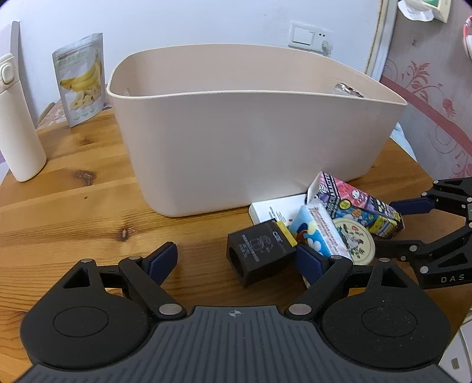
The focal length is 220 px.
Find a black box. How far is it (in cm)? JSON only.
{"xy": [260, 253], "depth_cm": 14.4}
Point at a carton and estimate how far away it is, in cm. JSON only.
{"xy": [357, 206], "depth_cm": 17.5}
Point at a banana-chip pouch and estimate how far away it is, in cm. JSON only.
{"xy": [81, 82], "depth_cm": 28.0}
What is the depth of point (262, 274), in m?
0.147
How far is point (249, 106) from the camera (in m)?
0.118
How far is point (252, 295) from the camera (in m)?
0.152
